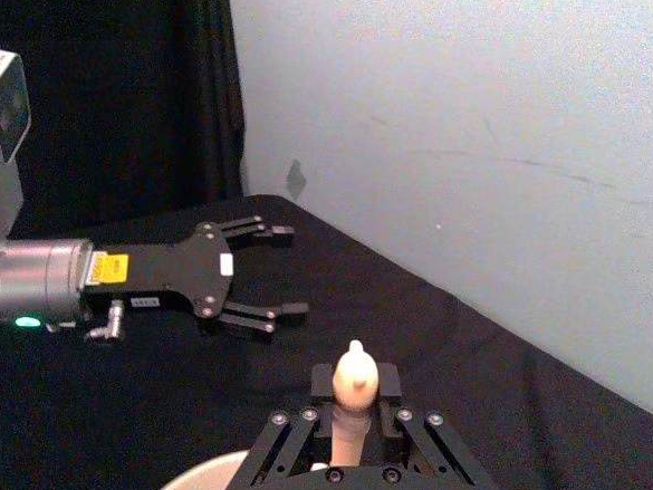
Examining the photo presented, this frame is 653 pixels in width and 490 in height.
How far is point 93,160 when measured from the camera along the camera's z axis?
2.693ft

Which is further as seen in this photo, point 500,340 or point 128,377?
point 500,340

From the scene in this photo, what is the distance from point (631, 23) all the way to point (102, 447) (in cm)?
50.1

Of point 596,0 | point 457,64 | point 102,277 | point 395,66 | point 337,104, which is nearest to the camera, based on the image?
point 102,277

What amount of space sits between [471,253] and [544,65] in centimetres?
20.5

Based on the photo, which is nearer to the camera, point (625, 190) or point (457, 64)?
point (625, 190)

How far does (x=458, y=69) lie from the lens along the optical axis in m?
0.443

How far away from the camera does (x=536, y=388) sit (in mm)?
382

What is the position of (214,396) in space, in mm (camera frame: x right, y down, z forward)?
(-97, 132, 385)

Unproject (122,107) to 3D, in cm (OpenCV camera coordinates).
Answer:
(-37.9, -25.6, 81.5)

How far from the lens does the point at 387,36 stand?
0.510 meters

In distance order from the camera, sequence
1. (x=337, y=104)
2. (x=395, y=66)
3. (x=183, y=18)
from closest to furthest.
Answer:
(x=395, y=66) < (x=337, y=104) < (x=183, y=18)

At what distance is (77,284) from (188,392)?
0.154m

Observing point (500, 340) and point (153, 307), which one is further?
point (500, 340)

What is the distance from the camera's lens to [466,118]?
1.476 ft

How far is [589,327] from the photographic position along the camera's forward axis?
0.393m

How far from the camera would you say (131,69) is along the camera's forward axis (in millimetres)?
800

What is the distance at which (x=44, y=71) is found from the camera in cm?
73.4

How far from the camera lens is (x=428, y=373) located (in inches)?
15.89

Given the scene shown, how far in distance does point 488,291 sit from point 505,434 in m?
0.174

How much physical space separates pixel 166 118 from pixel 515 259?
70.9cm

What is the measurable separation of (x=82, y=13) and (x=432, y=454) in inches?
34.42

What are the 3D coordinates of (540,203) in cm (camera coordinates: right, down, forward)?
(20.0, -3.9, 40.4)
